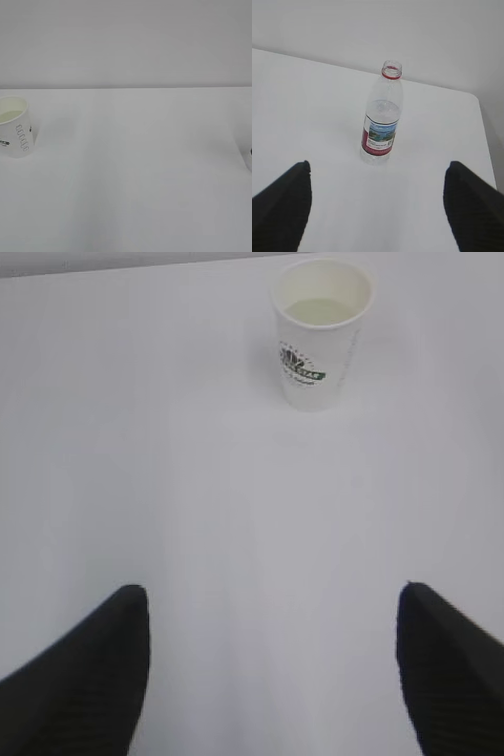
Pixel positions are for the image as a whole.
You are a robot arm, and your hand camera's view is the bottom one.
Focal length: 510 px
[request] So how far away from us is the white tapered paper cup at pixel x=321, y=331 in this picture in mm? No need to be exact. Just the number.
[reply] 402
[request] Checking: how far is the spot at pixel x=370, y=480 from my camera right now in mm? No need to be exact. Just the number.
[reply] 453
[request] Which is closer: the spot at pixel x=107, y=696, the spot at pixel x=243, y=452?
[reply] spot at pixel x=107, y=696
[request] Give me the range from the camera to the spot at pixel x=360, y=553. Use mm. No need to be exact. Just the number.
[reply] 417
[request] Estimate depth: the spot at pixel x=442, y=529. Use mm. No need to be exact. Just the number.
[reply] 425
